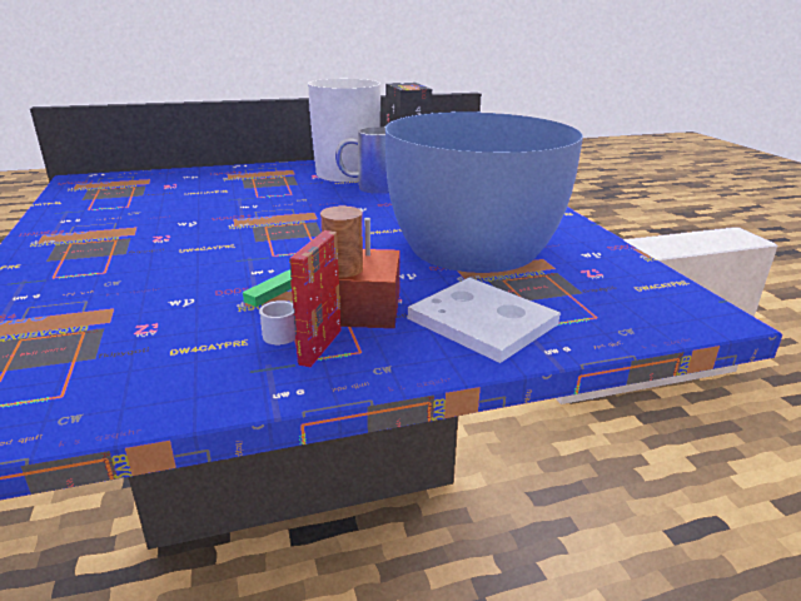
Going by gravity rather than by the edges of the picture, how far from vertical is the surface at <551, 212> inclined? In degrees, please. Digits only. 10
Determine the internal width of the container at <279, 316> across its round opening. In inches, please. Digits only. 1.1
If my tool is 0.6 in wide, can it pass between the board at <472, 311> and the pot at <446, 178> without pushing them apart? Yes
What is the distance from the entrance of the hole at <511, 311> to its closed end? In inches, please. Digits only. 0.4
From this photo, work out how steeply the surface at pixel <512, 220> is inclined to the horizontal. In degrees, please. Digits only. 80
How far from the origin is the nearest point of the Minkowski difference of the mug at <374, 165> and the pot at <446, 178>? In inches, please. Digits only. 5.5
